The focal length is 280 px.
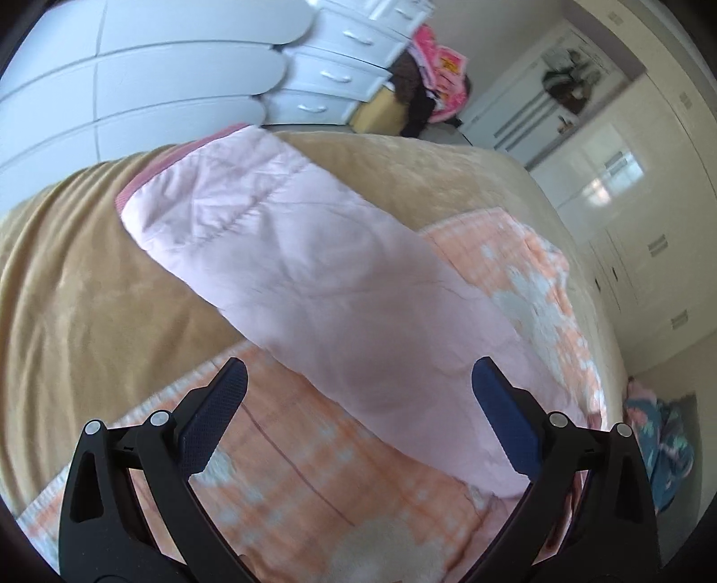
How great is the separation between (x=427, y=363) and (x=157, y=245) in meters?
0.189

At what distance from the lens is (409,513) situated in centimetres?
14.8

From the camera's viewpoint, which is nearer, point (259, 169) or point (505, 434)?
point (505, 434)

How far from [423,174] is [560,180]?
7.441 ft

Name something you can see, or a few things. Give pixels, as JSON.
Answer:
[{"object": "dark floral quilt", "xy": [663, 448]}]

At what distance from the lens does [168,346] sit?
0.130 m

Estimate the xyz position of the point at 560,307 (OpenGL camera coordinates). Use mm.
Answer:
(446, -48, -487)

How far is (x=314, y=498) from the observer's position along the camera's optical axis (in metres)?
0.126

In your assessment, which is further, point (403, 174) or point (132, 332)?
point (403, 174)

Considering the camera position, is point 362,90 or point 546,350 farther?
point 362,90

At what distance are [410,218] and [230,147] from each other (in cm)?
20.4

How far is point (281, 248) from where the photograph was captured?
6.40 inches

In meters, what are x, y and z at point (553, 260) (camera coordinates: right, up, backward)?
(0.410, 0.053, -0.474)

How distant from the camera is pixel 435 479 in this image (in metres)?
0.171

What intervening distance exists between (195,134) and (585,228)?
272.1 centimetres

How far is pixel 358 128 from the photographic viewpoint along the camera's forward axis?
1.260 metres

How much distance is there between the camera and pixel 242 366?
0.103m

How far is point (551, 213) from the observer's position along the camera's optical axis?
1021 millimetres
